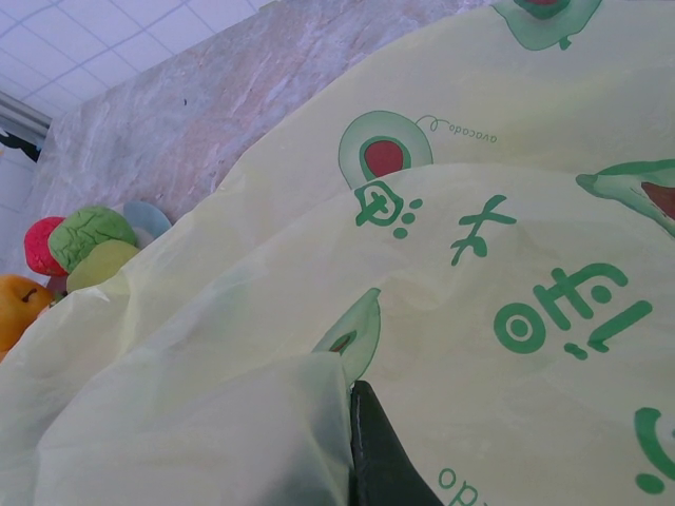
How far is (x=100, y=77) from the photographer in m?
0.603

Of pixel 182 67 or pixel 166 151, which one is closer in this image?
pixel 166 151

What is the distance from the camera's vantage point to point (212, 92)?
45.1cm

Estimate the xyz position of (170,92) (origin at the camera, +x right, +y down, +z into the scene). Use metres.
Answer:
(-0.209, -0.197, 0.500)

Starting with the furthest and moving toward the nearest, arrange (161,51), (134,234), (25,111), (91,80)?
(25,111) → (91,80) → (161,51) → (134,234)

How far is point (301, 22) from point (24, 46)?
0.426 meters

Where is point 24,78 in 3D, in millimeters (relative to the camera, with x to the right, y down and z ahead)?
(-480, -266, 619)

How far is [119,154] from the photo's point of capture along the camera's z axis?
0.518m

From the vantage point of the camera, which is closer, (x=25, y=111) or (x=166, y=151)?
(x=166, y=151)

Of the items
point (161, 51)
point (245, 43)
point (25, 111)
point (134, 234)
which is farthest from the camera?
point (25, 111)

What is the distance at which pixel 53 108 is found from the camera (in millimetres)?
679

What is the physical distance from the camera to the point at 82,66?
586 mm

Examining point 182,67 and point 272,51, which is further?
point 182,67

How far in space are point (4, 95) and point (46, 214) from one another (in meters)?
0.250

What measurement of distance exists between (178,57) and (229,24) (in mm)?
78

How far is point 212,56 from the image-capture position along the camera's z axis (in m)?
0.477

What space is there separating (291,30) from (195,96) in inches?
5.38

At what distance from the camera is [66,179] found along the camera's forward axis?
22.71 inches

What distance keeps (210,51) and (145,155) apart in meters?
0.145

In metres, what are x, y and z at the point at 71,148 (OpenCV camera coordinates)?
(-0.399, -0.156, 0.603)

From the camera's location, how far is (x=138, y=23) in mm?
510

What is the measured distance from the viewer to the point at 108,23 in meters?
0.513

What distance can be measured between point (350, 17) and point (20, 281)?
0.424 m
